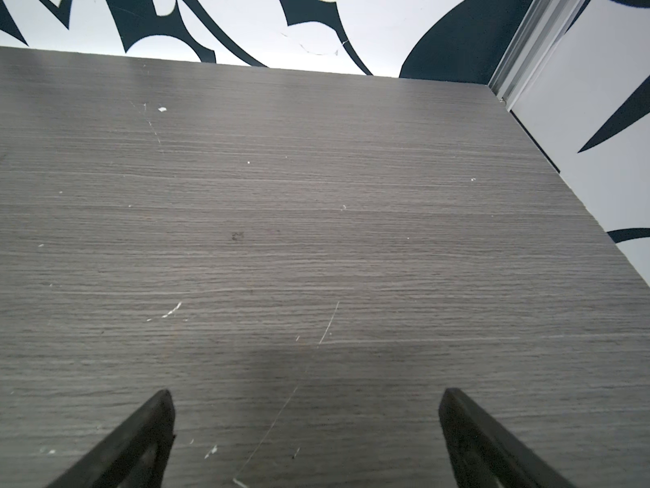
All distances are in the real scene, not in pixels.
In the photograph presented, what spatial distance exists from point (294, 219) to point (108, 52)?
38.9 cm

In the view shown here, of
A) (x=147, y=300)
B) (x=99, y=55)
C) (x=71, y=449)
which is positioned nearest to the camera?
(x=71, y=449)

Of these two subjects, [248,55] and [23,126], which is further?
[248,55]

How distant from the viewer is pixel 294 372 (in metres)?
0.14

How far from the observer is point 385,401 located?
0.14 meters

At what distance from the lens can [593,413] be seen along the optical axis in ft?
0.51

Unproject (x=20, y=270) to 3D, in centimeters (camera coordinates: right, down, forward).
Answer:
(-18.6, 1.5, 15.6)

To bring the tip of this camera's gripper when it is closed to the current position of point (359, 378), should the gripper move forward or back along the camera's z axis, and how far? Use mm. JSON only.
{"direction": "forward", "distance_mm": 55}

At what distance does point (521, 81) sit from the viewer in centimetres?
40.1

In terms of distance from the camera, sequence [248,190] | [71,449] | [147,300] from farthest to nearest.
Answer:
1. [248,190]
2. [147,300]
3. [71,449]

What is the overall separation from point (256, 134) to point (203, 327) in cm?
18.6

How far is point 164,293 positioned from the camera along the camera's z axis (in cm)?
16.1

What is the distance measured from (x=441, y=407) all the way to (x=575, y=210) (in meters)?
0.26

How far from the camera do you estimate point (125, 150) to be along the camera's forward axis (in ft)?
0.76

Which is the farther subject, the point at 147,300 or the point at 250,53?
the point at 250,53

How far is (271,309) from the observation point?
0.538ft

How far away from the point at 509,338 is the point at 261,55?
1.375 ft

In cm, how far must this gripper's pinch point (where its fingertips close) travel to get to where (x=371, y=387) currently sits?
6.4

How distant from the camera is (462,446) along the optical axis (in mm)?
85

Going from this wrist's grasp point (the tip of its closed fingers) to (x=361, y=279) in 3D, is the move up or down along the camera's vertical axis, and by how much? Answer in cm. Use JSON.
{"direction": "up", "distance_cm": 2.9}

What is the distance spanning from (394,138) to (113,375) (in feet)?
0.96

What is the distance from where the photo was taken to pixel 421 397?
147mm

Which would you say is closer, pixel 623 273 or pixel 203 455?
pixel 203 455

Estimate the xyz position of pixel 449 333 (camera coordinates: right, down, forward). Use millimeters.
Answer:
(76, 52, 171)

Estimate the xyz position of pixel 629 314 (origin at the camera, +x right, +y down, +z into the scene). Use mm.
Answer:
(208, 45, 198)

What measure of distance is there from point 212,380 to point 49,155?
23.2 centimetres

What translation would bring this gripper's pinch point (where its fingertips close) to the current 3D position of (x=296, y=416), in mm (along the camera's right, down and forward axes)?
(-8, 28, 40)
